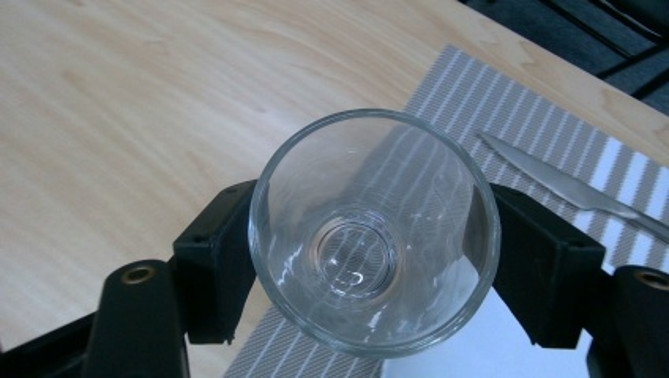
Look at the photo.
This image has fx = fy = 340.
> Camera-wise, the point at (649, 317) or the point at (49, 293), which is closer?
The point at (649, 317) is in front.
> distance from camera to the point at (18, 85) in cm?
Somewhere near 25.3 centimetres.
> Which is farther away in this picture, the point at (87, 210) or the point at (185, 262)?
It would be the point at (87, 210).
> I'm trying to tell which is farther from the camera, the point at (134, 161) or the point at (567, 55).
Probably the point at (567, 55).
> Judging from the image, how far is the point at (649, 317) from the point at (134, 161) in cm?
Close to 27.1 centimetres.
